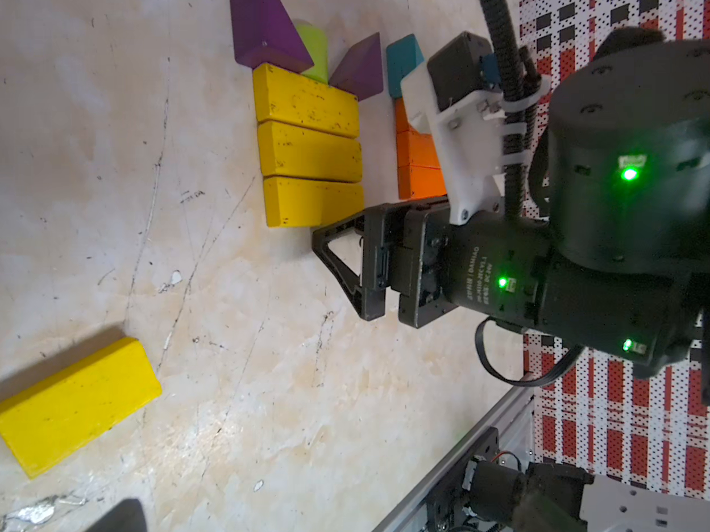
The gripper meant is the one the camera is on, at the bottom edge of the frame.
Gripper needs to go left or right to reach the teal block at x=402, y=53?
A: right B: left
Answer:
A
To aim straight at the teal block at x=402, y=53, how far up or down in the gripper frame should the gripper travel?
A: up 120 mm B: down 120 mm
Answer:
A
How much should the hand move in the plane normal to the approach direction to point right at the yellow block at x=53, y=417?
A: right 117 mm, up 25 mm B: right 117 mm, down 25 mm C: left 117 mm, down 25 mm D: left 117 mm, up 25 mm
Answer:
C
